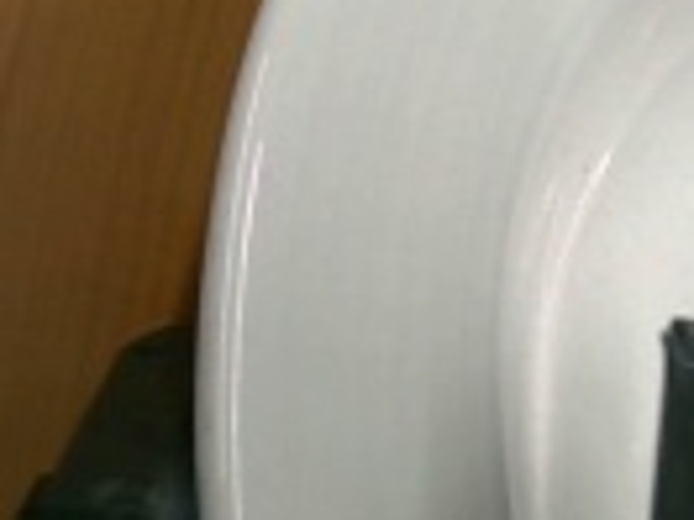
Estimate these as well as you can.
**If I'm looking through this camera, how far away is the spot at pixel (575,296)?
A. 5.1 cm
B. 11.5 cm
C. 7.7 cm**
B.

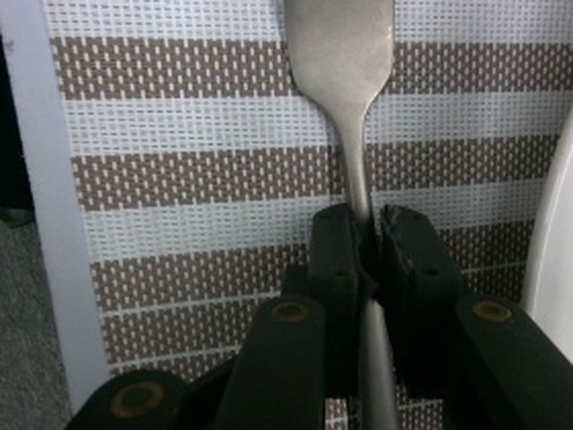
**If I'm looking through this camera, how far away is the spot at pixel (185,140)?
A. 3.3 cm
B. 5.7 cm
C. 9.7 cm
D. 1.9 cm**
C.

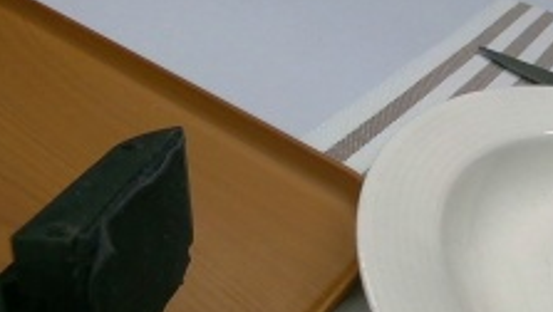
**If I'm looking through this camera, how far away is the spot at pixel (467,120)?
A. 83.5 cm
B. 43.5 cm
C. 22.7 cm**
C.

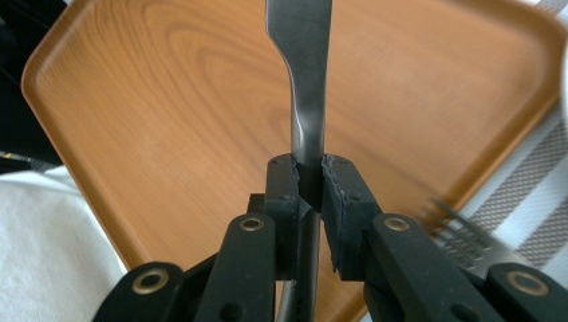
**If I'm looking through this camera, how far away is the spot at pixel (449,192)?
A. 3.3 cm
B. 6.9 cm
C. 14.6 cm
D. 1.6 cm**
C.

